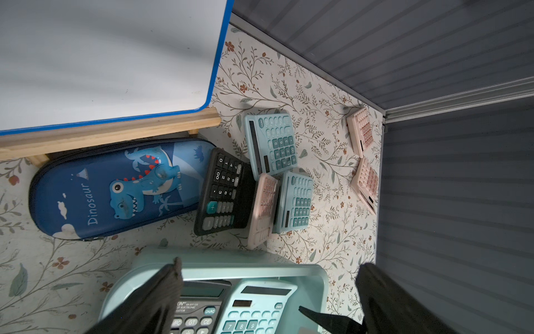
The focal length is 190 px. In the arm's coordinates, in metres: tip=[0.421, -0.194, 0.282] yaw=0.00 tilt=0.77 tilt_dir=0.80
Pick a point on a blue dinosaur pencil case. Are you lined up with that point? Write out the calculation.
Blue dinosaur pencil case: pixel (115, 187)
Going straight down, the gripper lands at: (180, 209)
Gap right in the image ~ -0.079 m
Gap up in the image ~ 0.034 m
Image right, in the arm's axes = (cos(yaw), sin(yaw)) = (cos(0.00), sin(0.00)) = (1.000, 0.000)
Image up, in the arm's axes = (-sin(yaw), cos(yaw)) = (0.000, 1.000)
Move = gap right * image right + gap up * image up = -0.079 * (1.000, 0.000) + 0.034 * (0.000, 1.000) = (-0.079, 0.034) m
Target = tip + move = (0.421, -0.194) + (-0.079, 0.034) = (0.342, -0.160) m
Length of the move = sqrt((-0.079)**2 + 0.034**2) = 0.086 m
Lined up (within 0.02 m)? 0.086 >= 0.02, so no
